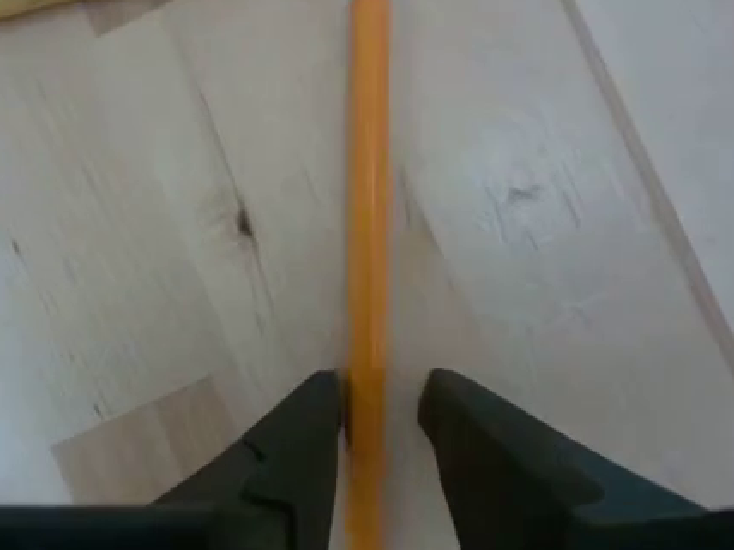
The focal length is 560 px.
how far left or right do the fingers have to go to be in line with the orange pencil at x=369, y=189
Answer in cm. Left: 0.5cm
